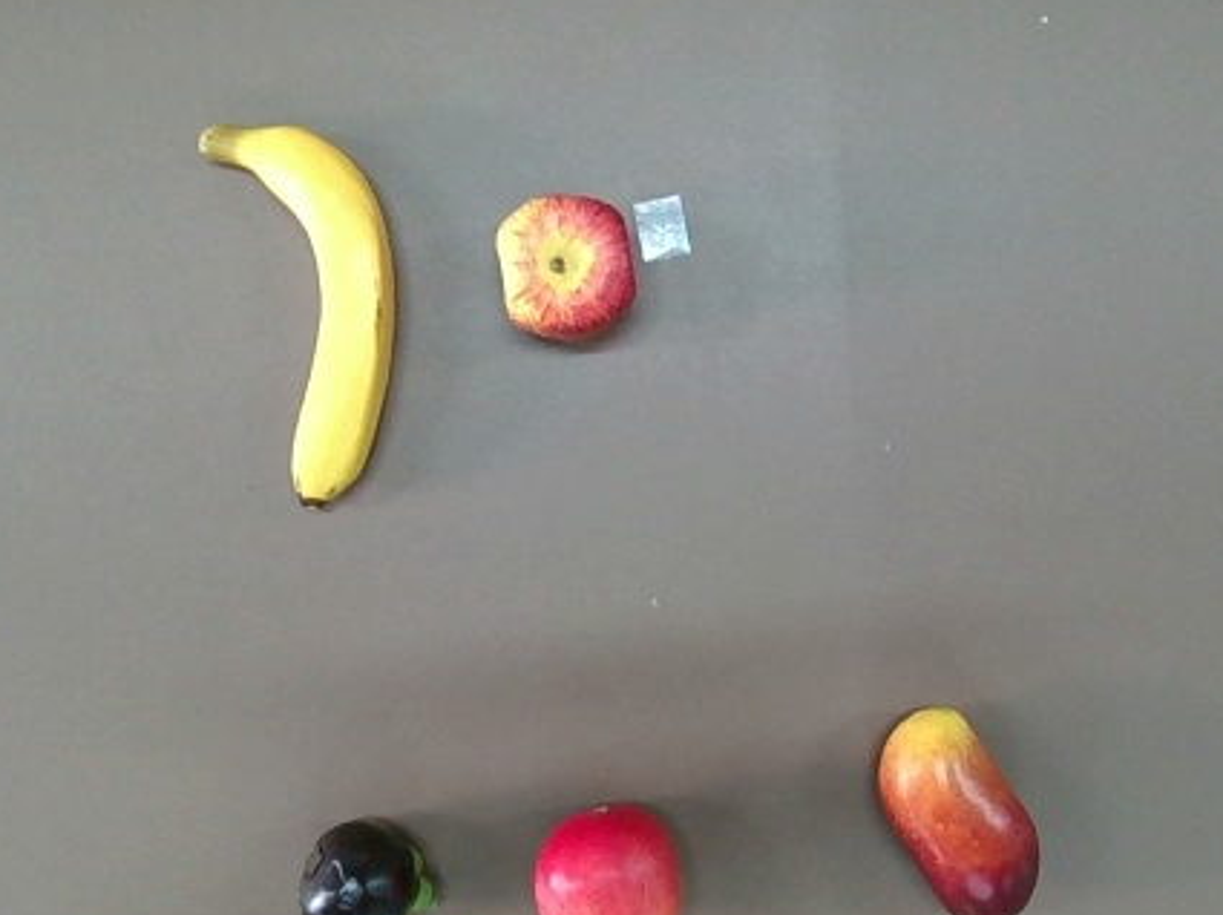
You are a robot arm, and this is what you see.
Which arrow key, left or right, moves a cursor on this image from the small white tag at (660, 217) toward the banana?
left

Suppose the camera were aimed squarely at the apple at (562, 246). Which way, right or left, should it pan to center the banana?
left

